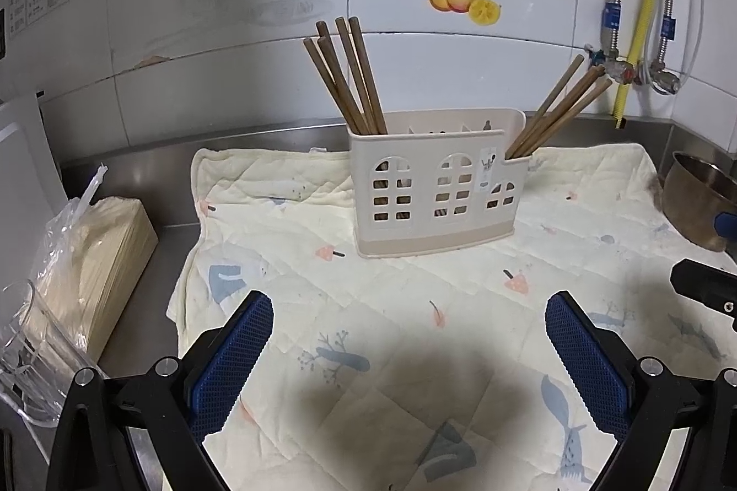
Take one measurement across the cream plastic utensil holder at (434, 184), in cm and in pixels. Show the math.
Physical span ~ 15.3 cm
Edges: (436, 110), (446, 249)
Apparent span = sqrt((446 - 436)**2 + (249 - 110)**2) = 139 px
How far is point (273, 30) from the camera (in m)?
0.345
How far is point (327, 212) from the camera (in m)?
0.415
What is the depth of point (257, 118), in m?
0.396
